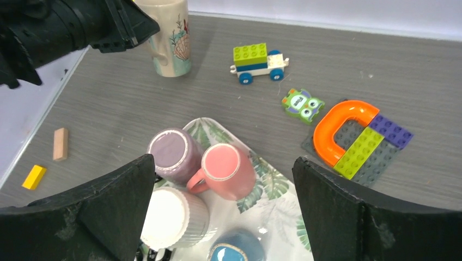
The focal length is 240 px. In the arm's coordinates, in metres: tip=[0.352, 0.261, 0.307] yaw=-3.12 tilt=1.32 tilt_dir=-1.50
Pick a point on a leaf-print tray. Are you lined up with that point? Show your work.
Leaf-print tray: pixel (265, 213)
Spot straight below the gripper: (259, 213)
Offset right in the picture ≈ 0.010 m
Offset up in the picture ≈ 0.001 m
Picture right, in the arm's axes = (cos(yaw), sin(yaw)) = (cos(-3.12), sin(-3.12)) = (-1.000, -0.022)
Picture up, in the arm's axes = (-sin(yaw), cos(yaw)) = (0.022, -1.000)
Move = offset right × picture right + offset up × picture up = 0.010 × (-1.000, -0.022) + 0.001 × (0.022, -1.000) = (-0.010, -0.001) m
Target = tip + move = (0.352, 0.261) + (-0.010, -0.001) = (0.342, 0.260) m
Distance to move = √((-0.010)² + (-0.001)²) = 0.010 m
Lined up (within 0.02 m)? 0.010 < 0.02, so yes
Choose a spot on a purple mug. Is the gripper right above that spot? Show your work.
Purple mug: pixel (175, 149)
Spot straight below the gripper: (259, 213)
Offset right in the picture ≈ -0.122 m
Offset up in the picture ≈ 0.092 m
Picture right, in the arm's axes = (cos(yaw), sin(yaw)) = (cos(-3.12), sin(-3.12)) = (-1.000, -0.022)
Picture up, in the arm's axes = (-sin(yaw), cos(yaw)) = (0.022, -1.000)
Move = offset right × picture right + offset up × picture up = -0.122 × (-1.000, -0.022) + 0.092 × (0.022, -1.000) = (0.124, -0.089) m
Target = tip + move = (0.352, 0.261) + (0.124, -0.089) = (0.476, 0.172) m
Distance to move = √(0.124² + (-0.089)²) = 0.153 m
Lined up (within 0.02 m)? 0.153 ≥ 0.02, so no
